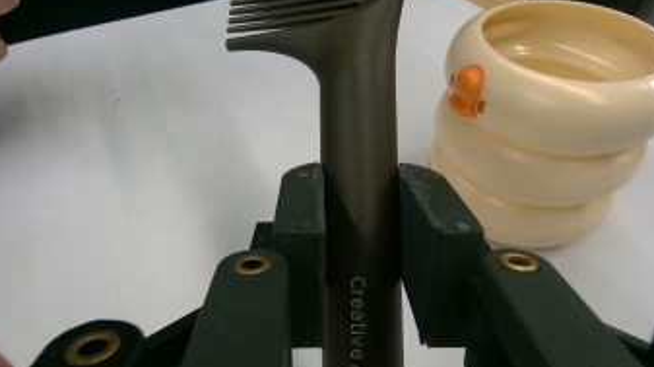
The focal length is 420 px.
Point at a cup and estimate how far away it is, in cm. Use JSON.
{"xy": [554, 113], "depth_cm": 16.7}
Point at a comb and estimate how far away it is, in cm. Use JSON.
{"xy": [359, 152], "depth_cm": 9.3}
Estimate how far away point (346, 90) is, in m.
0.093
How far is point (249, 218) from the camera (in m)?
0.253
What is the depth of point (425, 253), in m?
0.079
